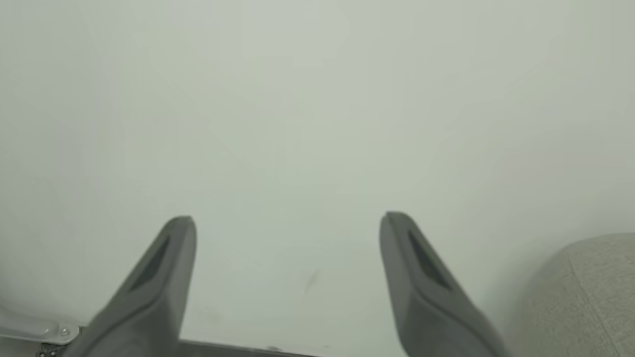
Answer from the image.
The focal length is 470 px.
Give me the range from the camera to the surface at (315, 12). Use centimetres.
Around 51.2 cm
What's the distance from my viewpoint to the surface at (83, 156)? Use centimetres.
Around 63.5 cm
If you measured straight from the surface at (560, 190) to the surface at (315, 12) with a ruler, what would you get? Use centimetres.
Around 33.4 cm
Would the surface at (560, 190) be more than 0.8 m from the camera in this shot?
No
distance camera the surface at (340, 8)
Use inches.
Around 19.9 in
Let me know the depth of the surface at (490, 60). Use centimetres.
Around 50.4 cm
